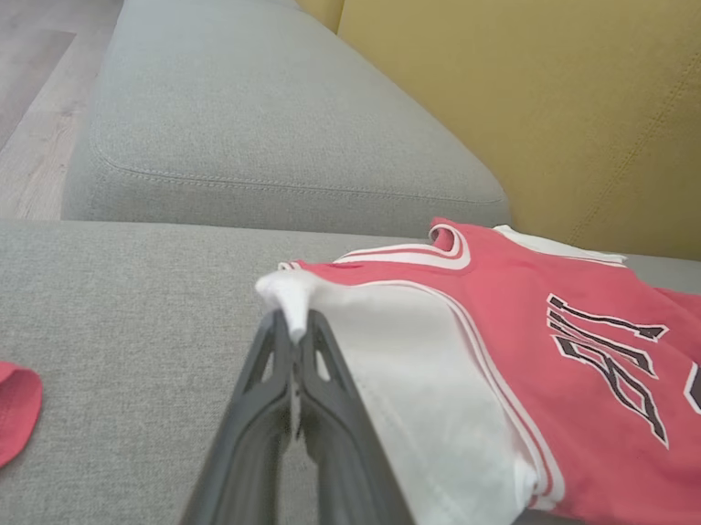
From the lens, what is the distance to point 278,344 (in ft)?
0.289

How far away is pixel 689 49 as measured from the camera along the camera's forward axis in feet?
1.669

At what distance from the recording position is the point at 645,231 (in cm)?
62.4

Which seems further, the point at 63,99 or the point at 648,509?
the point at 63,99

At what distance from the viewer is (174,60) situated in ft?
2.069

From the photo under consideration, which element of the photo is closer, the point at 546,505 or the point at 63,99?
the point at 546,505

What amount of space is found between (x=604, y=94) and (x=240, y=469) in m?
0.645

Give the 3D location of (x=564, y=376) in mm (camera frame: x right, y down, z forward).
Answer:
(101, 55, 224)

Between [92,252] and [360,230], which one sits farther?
[360,230]

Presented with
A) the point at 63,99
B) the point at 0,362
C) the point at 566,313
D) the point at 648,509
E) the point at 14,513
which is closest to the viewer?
the point at 14,513

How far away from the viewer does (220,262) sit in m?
0.288

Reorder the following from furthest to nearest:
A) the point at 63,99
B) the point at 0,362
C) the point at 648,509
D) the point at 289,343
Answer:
the point at 63,99 → the point at 648,509 → the point at 0,362 → the point at 289,343

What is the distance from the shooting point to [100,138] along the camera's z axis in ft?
1.495

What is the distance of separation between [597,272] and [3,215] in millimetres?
965

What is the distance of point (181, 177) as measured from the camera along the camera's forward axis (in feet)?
1.444

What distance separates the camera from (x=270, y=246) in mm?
325

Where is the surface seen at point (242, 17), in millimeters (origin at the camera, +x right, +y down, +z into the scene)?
(-234, -532, 965)

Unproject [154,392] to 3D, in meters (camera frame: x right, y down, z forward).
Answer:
(-0.087, 0.058, 0.187)

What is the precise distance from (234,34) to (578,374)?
82.4cm

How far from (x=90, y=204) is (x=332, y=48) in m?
0.722

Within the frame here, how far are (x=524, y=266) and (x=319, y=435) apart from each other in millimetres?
283

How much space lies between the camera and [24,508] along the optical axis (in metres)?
0.136

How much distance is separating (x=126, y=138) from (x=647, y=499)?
50.0cm
